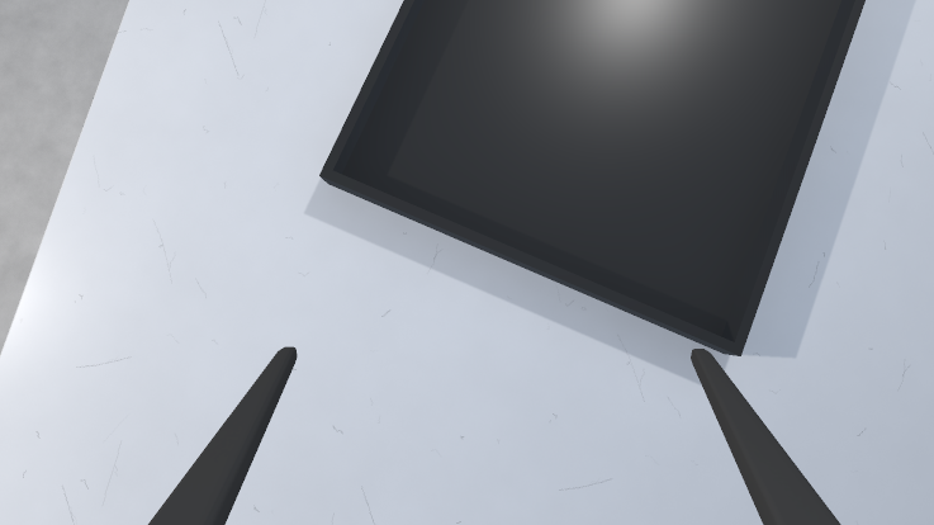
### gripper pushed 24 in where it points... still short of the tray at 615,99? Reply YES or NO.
NO

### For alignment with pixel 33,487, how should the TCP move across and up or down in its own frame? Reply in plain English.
Just 9.6 in left and 7.2 in down.

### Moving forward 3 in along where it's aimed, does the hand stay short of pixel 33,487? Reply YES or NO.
YES

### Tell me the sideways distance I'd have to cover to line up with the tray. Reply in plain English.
2.9 in right, approximately.

